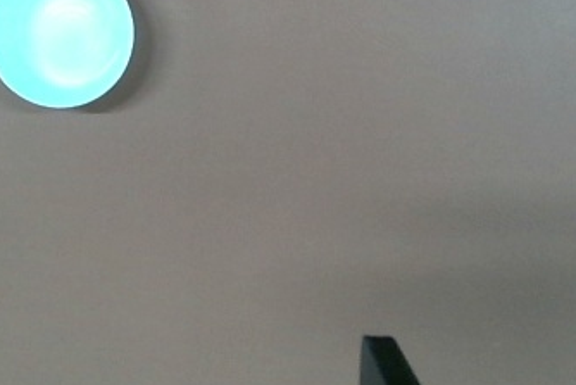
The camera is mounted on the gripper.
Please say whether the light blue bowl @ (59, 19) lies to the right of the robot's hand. nope
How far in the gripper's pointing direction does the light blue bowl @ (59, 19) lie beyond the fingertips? Estimated 411 mm.
